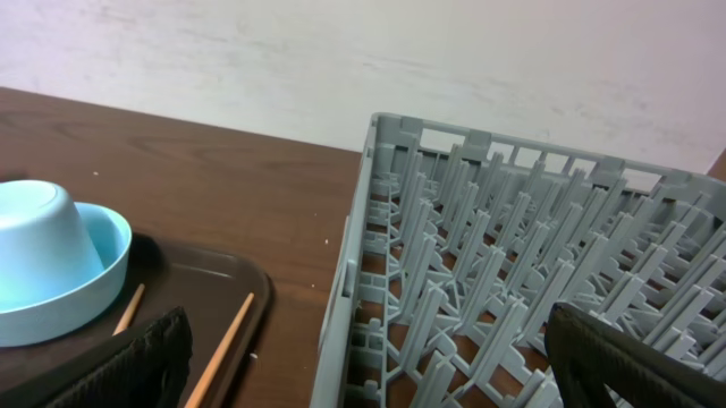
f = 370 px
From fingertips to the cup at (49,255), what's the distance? 24.3 centimeters
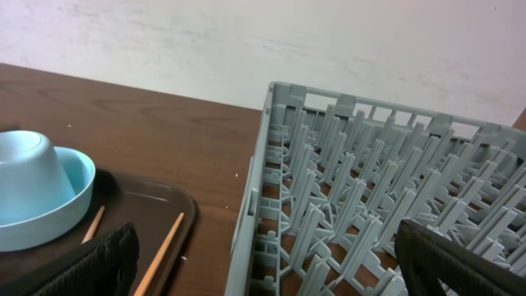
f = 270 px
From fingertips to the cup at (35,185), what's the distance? 24.3 centimeters
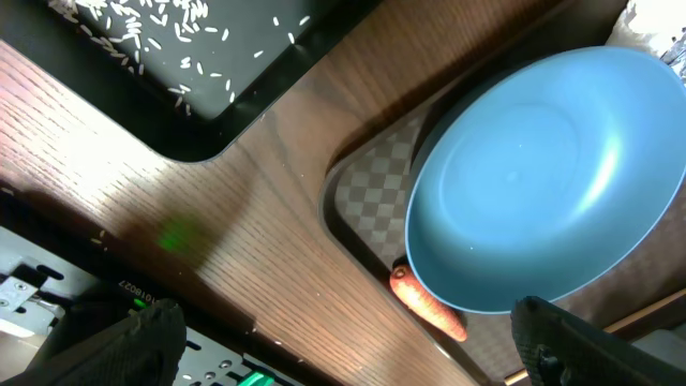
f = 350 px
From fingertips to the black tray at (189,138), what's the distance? 15.1 centimeters
